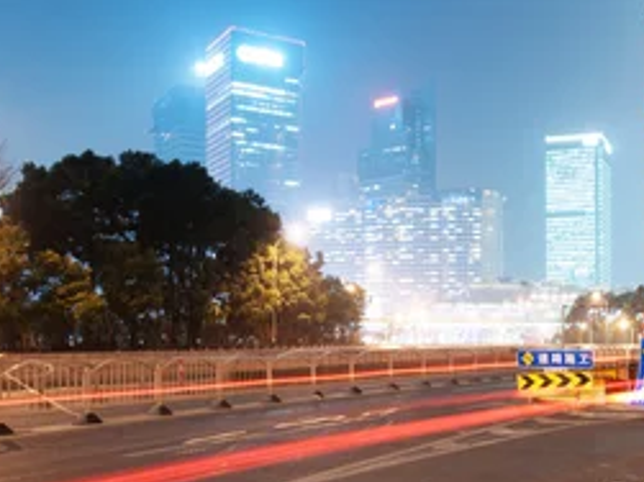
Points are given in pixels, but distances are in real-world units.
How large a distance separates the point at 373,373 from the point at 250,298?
21.9 m

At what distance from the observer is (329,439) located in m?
18.7

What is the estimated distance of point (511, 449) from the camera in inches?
657

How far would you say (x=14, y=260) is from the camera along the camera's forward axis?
3989cm

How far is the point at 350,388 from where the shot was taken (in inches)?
1415

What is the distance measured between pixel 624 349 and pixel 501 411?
30968mm

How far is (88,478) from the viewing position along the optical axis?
14361mm

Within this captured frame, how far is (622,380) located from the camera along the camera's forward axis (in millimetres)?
32815

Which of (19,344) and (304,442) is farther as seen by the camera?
(19,344)

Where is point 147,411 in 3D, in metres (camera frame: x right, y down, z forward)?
(-4.26, 4.24, 26.37)

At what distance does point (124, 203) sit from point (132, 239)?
203 centimetres

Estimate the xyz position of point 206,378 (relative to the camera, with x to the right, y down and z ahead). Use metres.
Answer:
(-3.25, 3.95, 30.33)

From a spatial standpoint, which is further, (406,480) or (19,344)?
(19,344)

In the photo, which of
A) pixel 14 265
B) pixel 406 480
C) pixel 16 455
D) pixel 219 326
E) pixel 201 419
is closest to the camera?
pixel 406 480

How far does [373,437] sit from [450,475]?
5.27m

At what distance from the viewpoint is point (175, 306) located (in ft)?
200

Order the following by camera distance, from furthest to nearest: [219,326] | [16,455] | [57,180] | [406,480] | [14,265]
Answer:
1. [219,326]
2. [57,180]
3. [14,265]
4. [16,455]
5. [406,480]

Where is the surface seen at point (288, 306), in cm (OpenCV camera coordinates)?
(-216, 451, 7172)

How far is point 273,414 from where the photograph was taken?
25707mm

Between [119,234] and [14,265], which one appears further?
[119,234]

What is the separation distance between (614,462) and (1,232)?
98.5ft

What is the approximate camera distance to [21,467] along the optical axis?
15.7m

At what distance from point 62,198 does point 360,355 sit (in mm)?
22005
